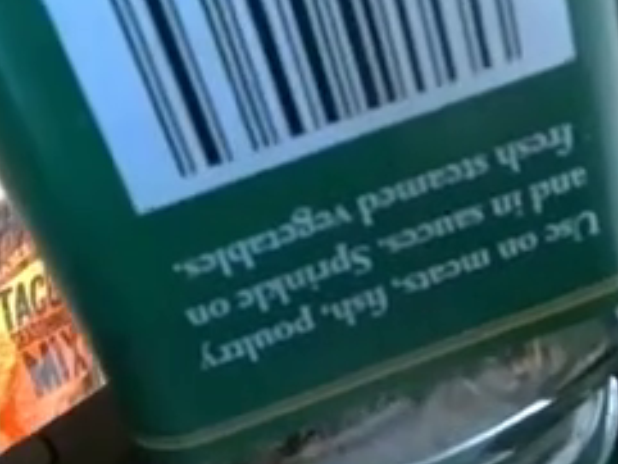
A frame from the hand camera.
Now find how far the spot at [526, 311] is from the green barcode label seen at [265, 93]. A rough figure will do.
Around 28 millimetres
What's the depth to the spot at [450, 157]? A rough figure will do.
Around 62 millimetres
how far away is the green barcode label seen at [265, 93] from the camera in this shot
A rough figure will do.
Around 59 millimetres
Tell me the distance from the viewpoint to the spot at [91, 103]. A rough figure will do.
Around 57 millimetres
